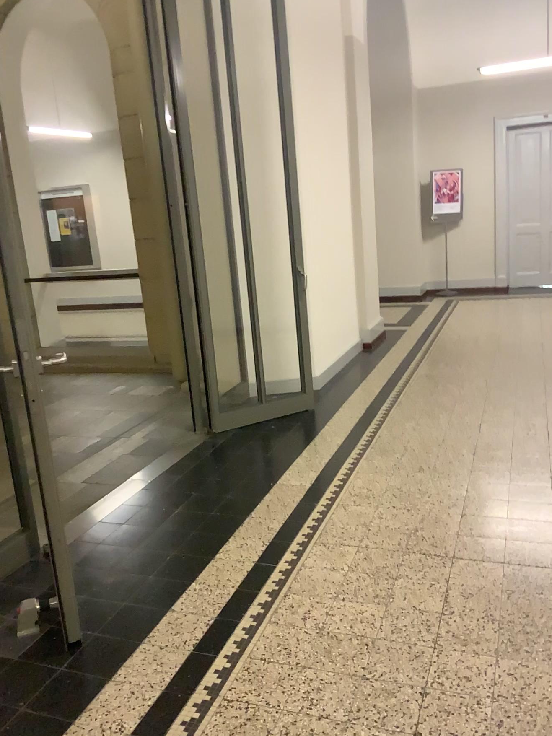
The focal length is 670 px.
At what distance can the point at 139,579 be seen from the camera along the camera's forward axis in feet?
9.29

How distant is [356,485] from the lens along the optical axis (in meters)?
3.61

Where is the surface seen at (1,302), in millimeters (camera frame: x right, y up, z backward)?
(-1206, 286, -2920)

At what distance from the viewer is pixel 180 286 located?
445cm

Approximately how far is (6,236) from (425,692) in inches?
96.1

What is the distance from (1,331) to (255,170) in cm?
226

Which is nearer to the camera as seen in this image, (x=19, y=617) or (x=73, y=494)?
(x=19, y=617)

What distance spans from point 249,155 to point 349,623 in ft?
10.4

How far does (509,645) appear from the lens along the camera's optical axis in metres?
2.24

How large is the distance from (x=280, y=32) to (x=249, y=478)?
115 inches

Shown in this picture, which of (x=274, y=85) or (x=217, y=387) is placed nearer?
(x=274, y=85)

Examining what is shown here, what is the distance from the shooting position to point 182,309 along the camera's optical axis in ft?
14.8

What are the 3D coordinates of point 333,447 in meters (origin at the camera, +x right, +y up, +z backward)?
(0.36, -0.49, -4.16)

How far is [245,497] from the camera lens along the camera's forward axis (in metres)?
3.59

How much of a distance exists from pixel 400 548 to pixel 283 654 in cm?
83

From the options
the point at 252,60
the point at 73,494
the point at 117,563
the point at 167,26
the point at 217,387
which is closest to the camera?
the point at 117,563

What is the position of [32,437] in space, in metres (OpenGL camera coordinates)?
(-0.82, -0.23, -2.24)

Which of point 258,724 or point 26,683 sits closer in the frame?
point 258,724

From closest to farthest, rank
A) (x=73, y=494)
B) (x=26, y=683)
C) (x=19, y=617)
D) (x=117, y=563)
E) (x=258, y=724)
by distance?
(x=258, y=724), (x=26, y=683), (x=19, y=617), (x=117, y=563), (x=73, y=494)

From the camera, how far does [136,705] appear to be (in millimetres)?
2112

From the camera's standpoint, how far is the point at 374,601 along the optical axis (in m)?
2.55

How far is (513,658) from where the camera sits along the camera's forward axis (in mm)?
2182

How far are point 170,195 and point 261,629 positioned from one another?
9.29 ft
